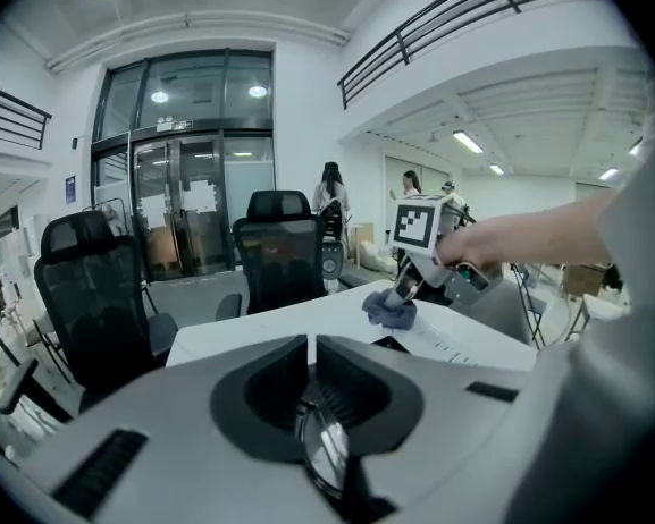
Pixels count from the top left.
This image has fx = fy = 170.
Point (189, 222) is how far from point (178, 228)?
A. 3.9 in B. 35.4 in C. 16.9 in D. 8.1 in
D. 8.1 in
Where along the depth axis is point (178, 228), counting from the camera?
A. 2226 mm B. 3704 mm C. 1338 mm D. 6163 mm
A. 2226 mm
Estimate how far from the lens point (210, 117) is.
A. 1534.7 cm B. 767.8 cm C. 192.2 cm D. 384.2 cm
C. 192.2 cm
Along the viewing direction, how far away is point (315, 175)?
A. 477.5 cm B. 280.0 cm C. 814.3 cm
B. 280.0 cm
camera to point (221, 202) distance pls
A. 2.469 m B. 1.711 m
A. 2.469 m
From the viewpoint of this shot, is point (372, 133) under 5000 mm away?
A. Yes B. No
A. Yes
